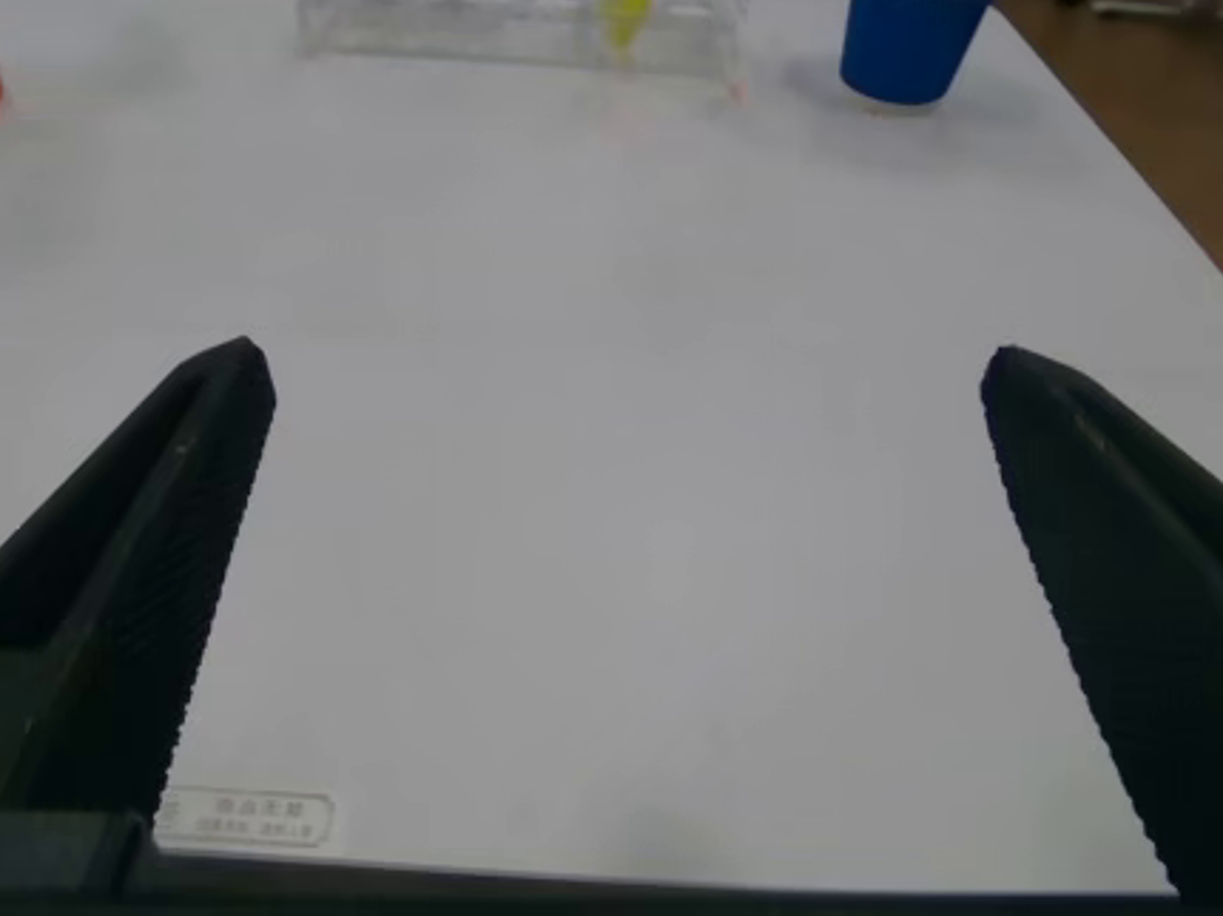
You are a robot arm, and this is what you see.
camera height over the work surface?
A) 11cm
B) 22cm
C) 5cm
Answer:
B
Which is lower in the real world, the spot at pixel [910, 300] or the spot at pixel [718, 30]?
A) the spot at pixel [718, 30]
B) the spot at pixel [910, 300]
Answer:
B
